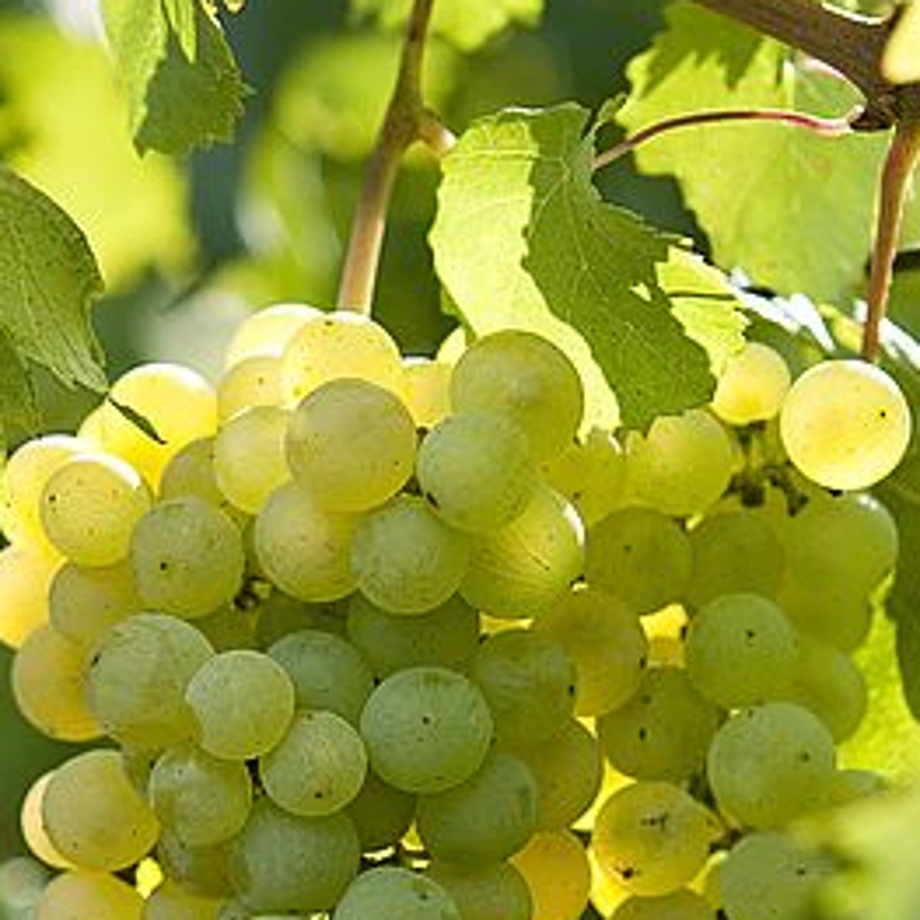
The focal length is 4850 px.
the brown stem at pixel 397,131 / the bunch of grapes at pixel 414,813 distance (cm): 11.9
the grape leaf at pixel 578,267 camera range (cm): 62.5
